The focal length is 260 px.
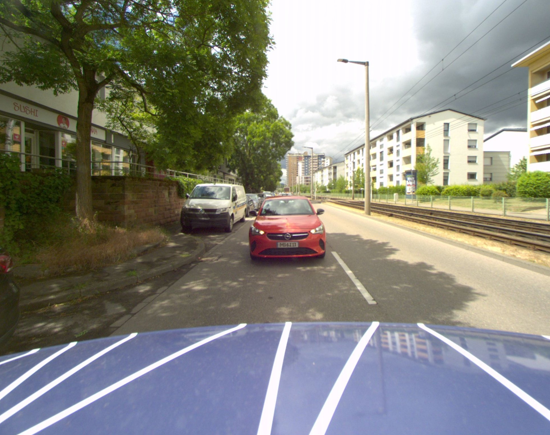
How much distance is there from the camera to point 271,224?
235 inches

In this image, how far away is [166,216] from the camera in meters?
10.7

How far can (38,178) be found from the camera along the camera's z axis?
6.70 meters

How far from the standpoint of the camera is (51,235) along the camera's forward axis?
5692mm

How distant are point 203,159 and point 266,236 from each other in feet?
13.2

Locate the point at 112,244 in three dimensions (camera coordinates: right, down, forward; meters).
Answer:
(-3.69, 0.59, 6.17)

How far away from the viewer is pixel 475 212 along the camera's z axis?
17.1 meters

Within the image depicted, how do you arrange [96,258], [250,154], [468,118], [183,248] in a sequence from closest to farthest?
[96,258] → [183,248] → [250,154] → [468,118]

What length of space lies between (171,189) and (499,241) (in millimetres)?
12045

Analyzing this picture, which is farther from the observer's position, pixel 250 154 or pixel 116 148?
pixel 250 154

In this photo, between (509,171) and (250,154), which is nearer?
(250,154)

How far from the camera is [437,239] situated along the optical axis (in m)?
8.17

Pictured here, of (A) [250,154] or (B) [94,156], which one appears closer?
(B) [94,156]

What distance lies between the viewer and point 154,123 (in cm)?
463

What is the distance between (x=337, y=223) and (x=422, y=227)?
12.6 feet

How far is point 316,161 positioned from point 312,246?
43.5 metres

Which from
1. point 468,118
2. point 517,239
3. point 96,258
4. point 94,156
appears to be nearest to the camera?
point 96,258

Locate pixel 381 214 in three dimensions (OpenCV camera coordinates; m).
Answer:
(7.56, -0.25, 17.87)

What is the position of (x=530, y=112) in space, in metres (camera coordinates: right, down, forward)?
(26.38, -10.80, 24.34)

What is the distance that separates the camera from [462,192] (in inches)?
1089

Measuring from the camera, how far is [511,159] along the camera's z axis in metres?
41.2

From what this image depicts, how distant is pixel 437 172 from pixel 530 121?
16501mm

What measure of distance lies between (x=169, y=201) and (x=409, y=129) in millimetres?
47539
